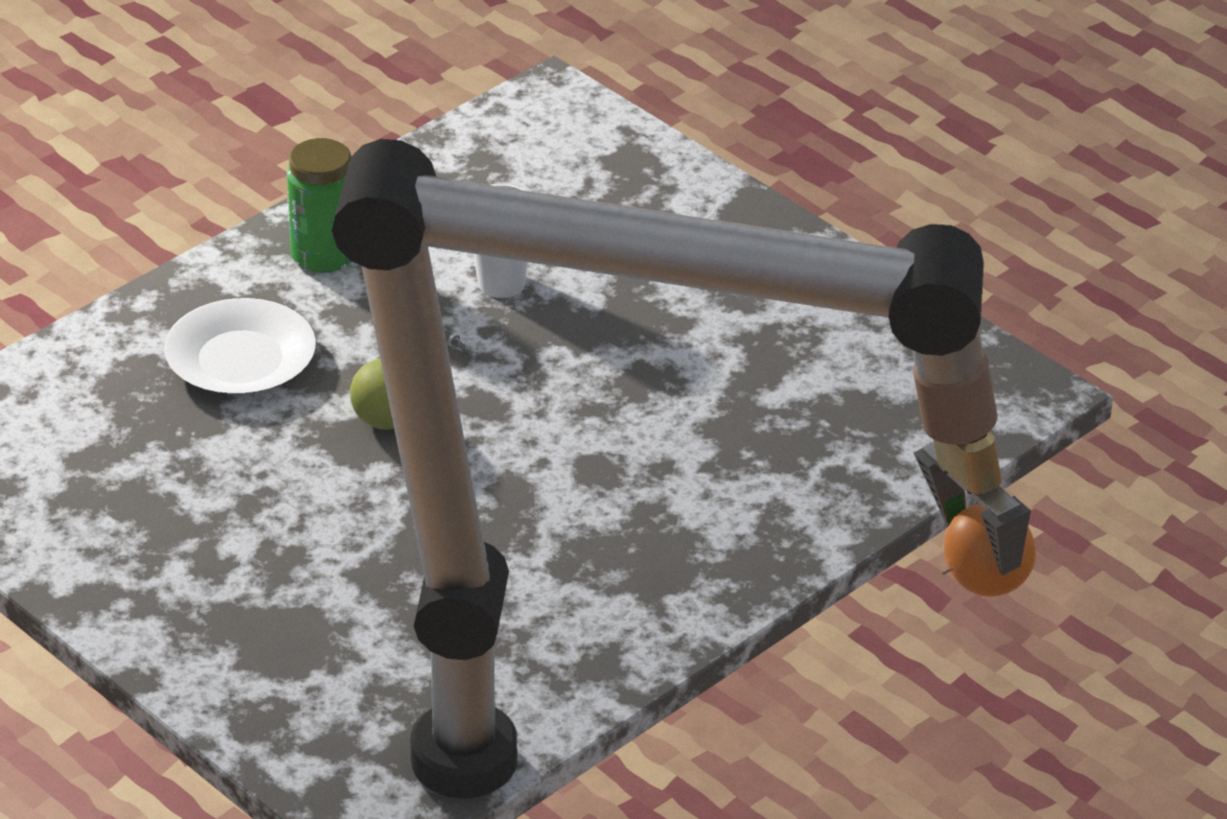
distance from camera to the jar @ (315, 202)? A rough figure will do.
roughly 375 centimetres
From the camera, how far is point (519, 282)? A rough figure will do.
roughly 378 centimetres
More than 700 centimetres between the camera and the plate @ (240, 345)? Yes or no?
no
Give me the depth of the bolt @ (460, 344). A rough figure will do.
roughly 372 centimetres
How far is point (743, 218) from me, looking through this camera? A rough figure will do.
roughly 389 centimetres
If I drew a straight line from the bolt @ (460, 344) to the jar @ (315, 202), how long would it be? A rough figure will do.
roughly 20 centimetres
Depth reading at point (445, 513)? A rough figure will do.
roughly 308 centimetres
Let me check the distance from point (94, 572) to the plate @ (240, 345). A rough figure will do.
roughly 34 centimetres
